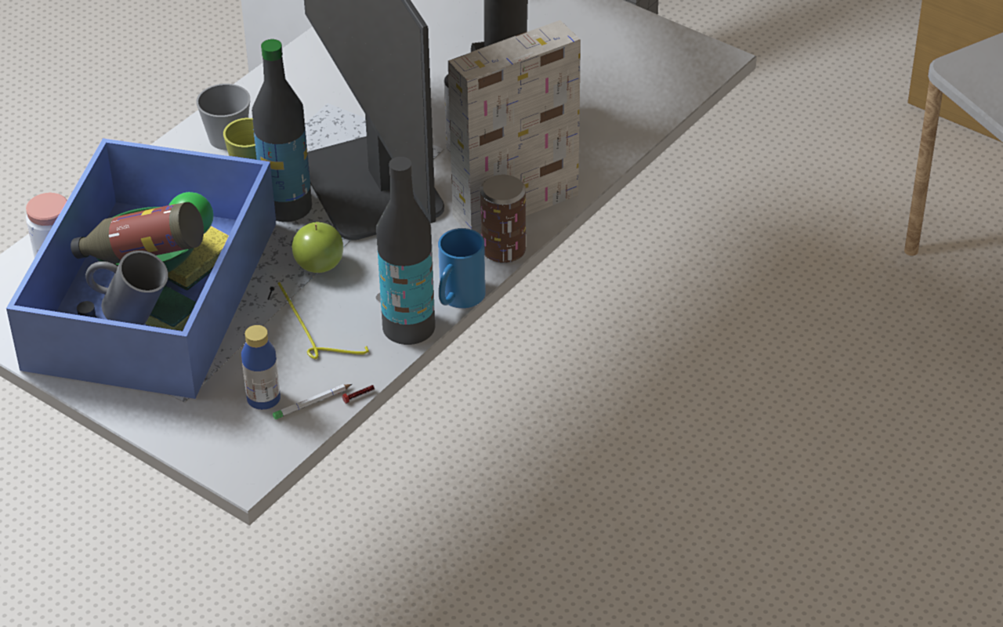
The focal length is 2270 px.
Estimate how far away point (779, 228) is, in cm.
461.4
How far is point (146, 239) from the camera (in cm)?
315.9
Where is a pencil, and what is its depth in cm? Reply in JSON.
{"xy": [310, 400], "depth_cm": 312.8}
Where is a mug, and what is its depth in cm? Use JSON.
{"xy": [131, 287], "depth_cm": 311.5}
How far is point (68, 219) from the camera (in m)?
3.27
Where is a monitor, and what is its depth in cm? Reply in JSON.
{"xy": [390, 103], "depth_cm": 321.5}
